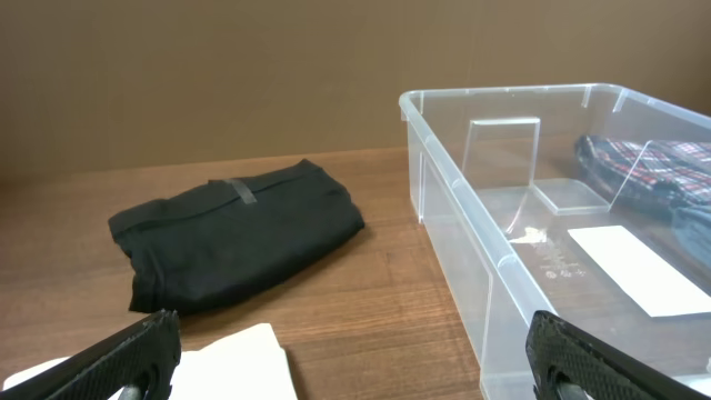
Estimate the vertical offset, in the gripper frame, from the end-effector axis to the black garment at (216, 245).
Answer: down by 117 millimeters
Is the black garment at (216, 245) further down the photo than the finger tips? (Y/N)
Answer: N
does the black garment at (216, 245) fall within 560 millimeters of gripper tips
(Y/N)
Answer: Y
